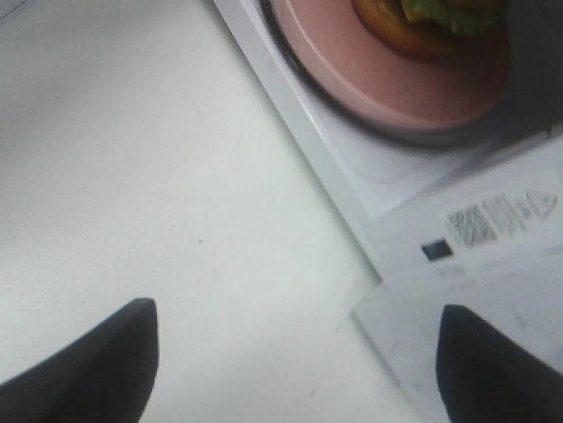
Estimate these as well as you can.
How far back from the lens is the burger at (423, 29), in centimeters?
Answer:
33.1
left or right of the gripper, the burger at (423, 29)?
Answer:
right
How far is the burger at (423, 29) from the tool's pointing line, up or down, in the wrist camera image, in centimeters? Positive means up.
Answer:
+7.2
